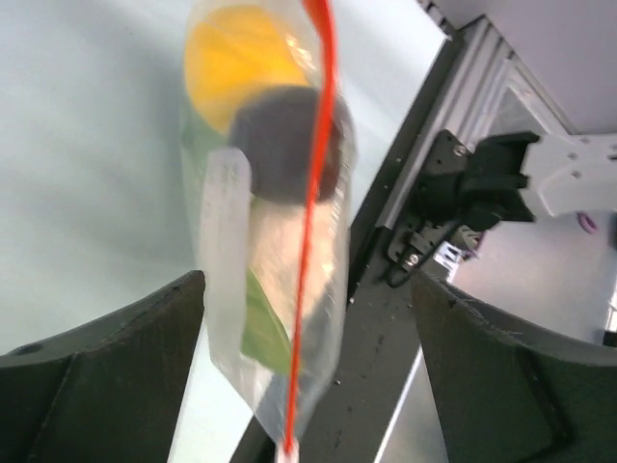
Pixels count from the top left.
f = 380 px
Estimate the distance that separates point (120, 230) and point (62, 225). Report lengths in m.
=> 0.043 m
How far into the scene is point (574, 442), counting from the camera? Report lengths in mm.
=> 63 mm
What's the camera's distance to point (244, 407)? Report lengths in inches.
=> 14.4 in
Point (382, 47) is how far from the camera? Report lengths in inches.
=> 18.5 in
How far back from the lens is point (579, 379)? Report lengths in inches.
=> 2.2 in
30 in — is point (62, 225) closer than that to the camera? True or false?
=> True
